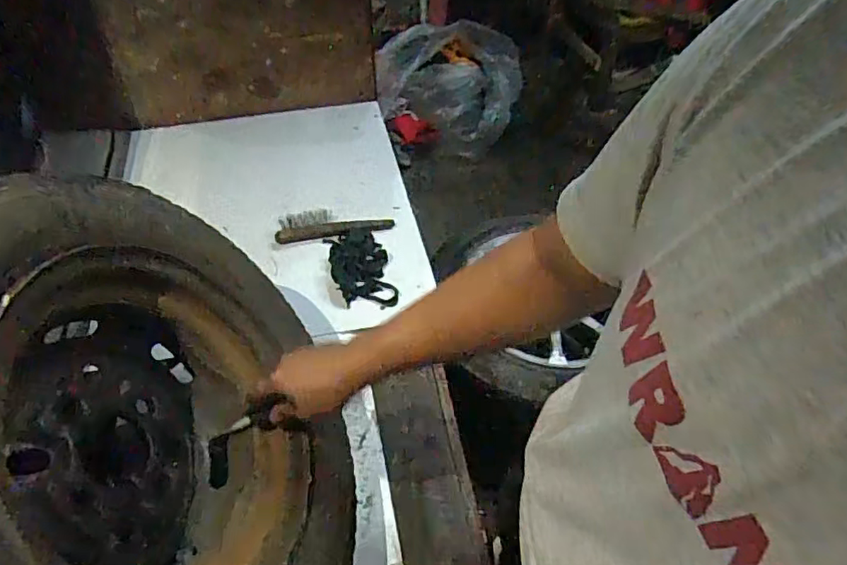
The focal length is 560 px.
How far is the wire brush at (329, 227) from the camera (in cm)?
100.5
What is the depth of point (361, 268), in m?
0.937
